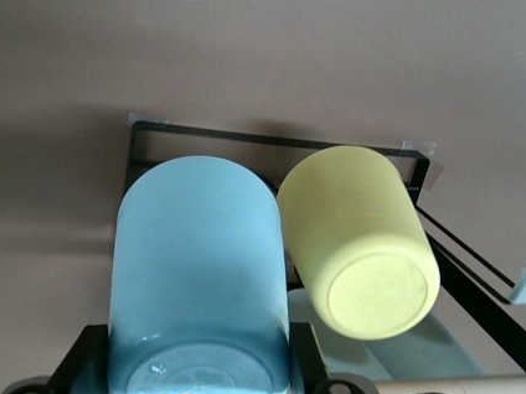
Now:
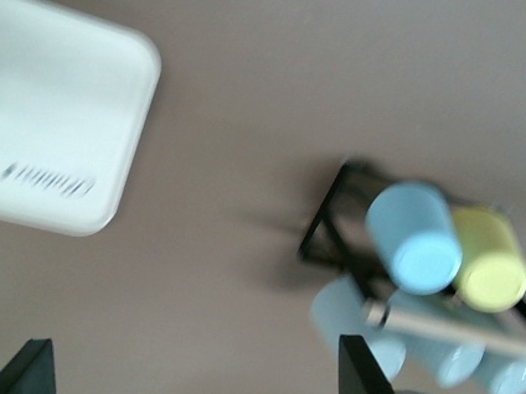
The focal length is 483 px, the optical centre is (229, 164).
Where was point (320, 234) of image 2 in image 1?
hidden
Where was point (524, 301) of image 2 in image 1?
[471, 291]
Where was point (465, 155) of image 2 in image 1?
[337, 74]
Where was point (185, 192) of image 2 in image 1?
out of view
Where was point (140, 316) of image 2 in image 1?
out of view
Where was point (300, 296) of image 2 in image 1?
hidden
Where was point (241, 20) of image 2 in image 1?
out of view
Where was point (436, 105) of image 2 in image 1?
out of view
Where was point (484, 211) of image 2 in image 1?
[357, 156]
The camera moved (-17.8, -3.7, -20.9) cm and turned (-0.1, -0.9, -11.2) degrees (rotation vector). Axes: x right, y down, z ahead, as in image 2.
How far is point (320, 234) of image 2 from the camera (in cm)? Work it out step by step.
Match in image 1: hidden, so can't triangulate
Depth by eye ~ 56.2 cm
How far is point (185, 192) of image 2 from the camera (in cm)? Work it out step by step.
Match in image 1: out of view, so can't triangulate
Depth by eye ~ 52.0 cm
